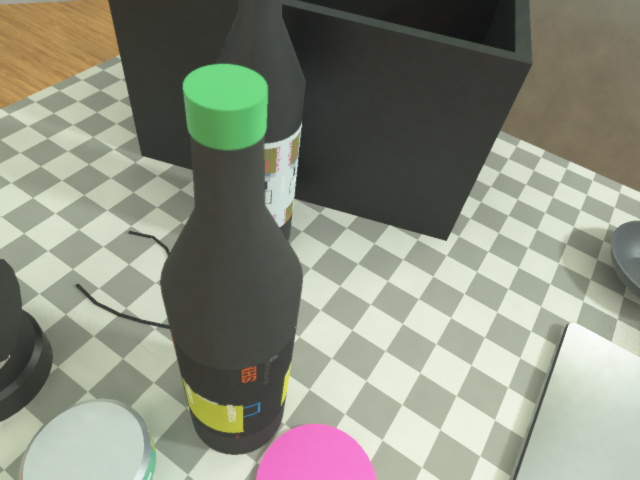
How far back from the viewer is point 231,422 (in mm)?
321

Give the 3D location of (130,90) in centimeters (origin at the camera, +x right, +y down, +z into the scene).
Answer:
(-20.4, -16.1, 51.6)

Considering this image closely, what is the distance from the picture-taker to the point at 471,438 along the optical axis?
0.404 metres

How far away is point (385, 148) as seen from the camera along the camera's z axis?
1.577 feet

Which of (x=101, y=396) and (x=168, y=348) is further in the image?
(x=168, y=348)

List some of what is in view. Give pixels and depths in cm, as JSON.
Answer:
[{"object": "bottle", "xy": [231, 270], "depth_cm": 21.8}]

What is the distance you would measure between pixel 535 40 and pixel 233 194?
90.2cm

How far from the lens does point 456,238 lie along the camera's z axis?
0.555 m

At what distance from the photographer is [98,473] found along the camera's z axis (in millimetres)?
324

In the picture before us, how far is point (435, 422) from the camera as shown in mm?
410

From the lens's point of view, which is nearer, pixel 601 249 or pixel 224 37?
pixel 224 37

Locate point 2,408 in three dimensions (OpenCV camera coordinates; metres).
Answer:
(-0.237, 0.126, 0.358)

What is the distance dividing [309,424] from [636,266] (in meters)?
0.424

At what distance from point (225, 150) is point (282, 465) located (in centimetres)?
28.3

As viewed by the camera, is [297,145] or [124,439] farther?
[297,145]

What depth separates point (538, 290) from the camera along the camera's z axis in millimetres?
518

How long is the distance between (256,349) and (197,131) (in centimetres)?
12.5

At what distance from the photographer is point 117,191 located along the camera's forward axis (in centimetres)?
54.2
